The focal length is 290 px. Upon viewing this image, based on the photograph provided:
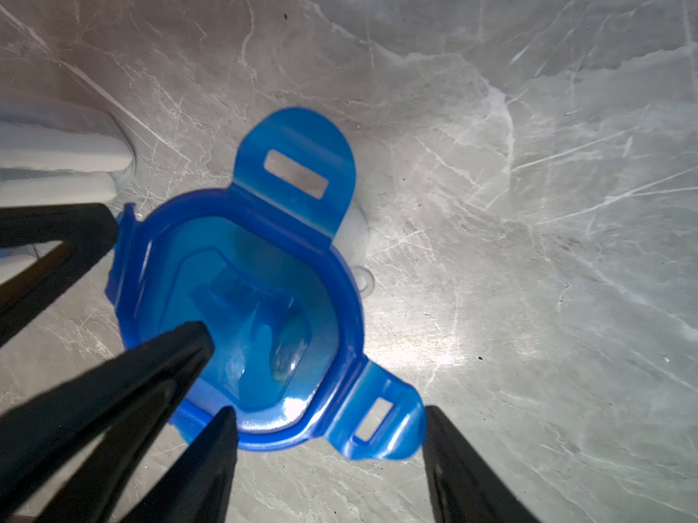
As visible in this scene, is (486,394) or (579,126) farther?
(486,394)

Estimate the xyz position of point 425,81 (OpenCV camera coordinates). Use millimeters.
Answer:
(51, -114, 200)

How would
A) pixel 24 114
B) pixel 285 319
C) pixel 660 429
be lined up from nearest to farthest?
pixel 285 319 < pixel 24 114 < pixel 660 429

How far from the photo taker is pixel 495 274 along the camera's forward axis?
0.226m

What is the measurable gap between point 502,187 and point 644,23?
0.357ft

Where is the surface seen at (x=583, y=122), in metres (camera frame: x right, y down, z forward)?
(0.148, -0.083, 0.196)

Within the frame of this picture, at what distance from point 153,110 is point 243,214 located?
0.218 meters

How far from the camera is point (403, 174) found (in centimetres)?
21.6

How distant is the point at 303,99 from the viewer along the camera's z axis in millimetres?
212

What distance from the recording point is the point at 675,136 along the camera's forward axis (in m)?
0.192

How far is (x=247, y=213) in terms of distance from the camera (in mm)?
84

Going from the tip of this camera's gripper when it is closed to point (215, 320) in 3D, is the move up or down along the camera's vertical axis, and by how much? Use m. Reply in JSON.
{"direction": "up", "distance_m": 0.030}

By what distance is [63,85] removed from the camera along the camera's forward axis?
0.231 metres

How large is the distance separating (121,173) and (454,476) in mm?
305

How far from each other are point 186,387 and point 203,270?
3.2 cm

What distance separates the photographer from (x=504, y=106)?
0.198 metres

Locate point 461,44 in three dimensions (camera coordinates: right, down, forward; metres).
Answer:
(0.072, -0.131, 0.193)

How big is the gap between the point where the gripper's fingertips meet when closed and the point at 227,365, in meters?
0.038

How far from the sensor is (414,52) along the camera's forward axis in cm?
19.7

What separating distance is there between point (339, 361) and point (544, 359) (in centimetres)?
21.3

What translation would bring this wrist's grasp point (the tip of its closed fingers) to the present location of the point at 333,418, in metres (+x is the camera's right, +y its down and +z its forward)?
(0.001, 0.000, 0.002)

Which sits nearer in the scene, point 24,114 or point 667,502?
point 24,114

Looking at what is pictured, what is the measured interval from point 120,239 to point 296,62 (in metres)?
0.175

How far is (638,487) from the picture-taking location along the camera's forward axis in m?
0.255

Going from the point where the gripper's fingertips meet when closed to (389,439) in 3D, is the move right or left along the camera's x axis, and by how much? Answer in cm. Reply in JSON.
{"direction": "right", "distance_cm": 1.9}

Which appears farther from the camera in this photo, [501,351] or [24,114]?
[501,351]

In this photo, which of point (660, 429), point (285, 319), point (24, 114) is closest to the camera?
point (285, 319)
